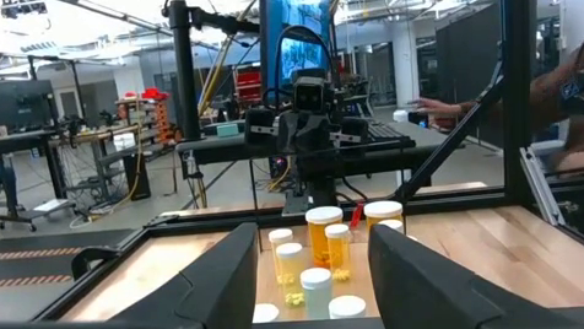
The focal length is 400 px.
For this image, is the camera closer to pixel column 135, row 244 or not, when compared with pixel column 86, row 64? -> Yep
From this vantage point, how far off is pixel column 417, row 11, in metres? Number only. -> 4.20
Need to know if pixel column 217, row 276 is further from the camera than pixel column 411, row 44. -> Nope
State how much farther from the camera pixel column 58, row 33 is than pixel column 518, row 308. I need it in metres. Number only. -> 4.34
Distance, pixel column 518, row 308 to pixel column 217, row 276, in metres? Number only. -> 0.05
